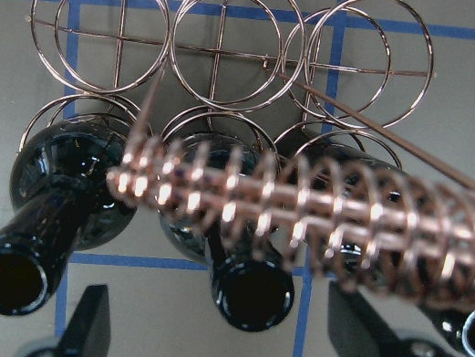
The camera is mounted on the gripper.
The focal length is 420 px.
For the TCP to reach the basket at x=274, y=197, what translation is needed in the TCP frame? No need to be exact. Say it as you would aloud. right seven millimetres, then up fifty-three millimetres, then back sixty-five millimetres
